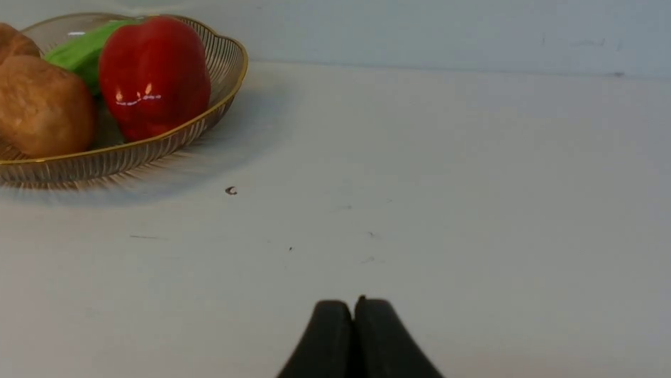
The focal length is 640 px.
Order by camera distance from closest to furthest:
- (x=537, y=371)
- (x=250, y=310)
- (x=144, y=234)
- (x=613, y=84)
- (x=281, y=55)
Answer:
(x=537, y=371) < (x=250, y=310) < (x=144, y=234) < (x=613, y=84) < (x=281, y=55)

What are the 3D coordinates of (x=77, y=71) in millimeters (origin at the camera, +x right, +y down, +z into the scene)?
(-188, -86, 470)

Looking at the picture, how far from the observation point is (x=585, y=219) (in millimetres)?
373

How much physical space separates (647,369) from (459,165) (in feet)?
0.575

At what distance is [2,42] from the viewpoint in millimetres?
465

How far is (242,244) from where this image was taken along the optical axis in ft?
1.196

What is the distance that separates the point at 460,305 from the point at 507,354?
3.5 cm

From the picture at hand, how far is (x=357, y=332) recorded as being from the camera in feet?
0.330

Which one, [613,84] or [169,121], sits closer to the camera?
[169,121]

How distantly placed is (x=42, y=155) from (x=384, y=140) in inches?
8.89

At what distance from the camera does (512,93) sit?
19.98 inches

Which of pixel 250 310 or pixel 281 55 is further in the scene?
pixel 281 55

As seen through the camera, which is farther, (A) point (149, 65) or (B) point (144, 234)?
(A) point (149, 65)

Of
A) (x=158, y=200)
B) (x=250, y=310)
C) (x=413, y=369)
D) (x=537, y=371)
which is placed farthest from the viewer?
(x=158, y=200)

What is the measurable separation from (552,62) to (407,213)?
23.6cm

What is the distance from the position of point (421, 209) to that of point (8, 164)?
0.813 feet

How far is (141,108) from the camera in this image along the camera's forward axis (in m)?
0.419

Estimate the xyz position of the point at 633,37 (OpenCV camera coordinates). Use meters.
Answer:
(0.235, -0.120, 0.511)

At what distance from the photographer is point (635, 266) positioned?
0.340 metres

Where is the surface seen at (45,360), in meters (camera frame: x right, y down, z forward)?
(-0.134, 0.079, 0.298)

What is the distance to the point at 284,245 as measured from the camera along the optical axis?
1.188ft

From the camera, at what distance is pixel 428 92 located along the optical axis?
1.689ft
